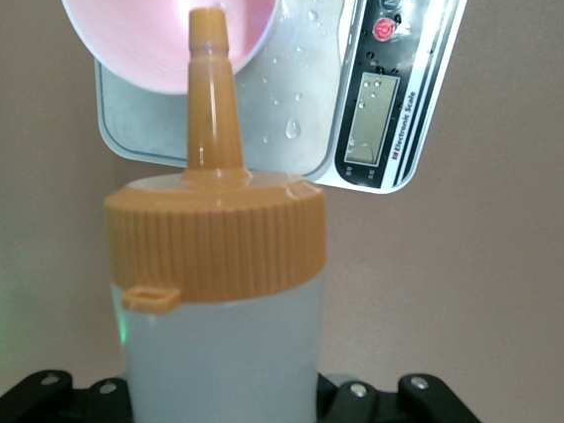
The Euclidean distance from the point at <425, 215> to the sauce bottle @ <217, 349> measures 23 cm.
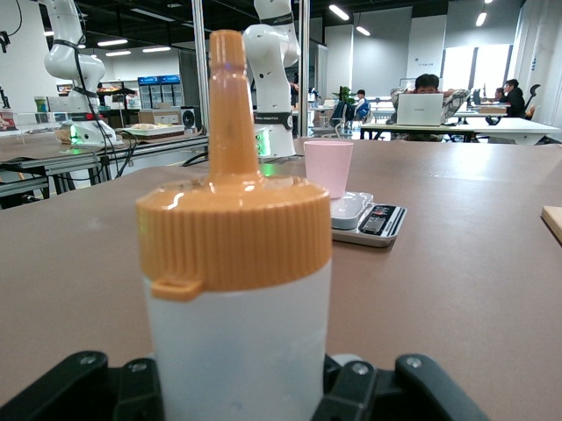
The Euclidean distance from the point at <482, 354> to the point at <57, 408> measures 27 cm.
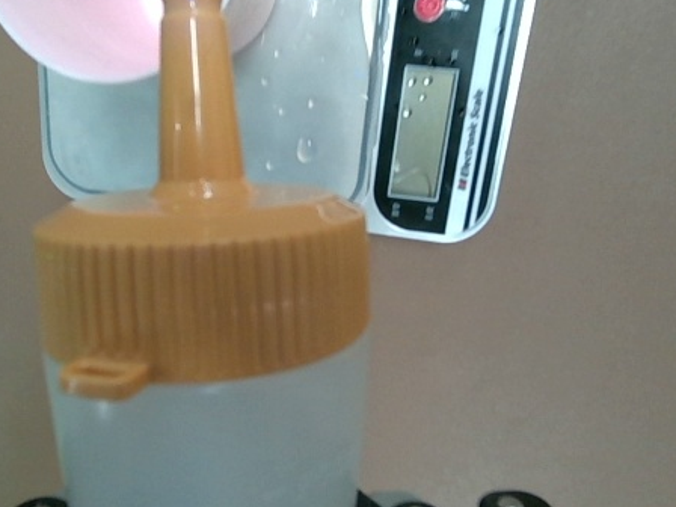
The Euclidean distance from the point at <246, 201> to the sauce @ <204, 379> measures 4 cm.
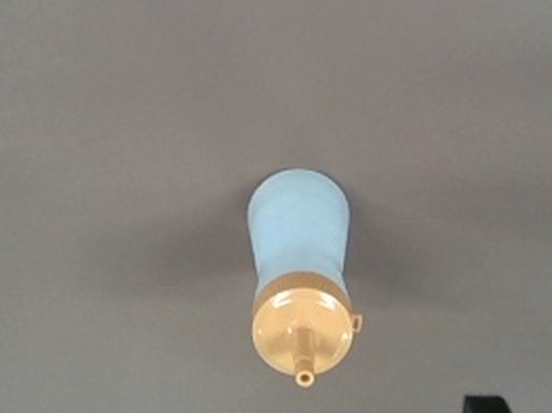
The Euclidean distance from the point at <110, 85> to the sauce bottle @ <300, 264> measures 19 cm.
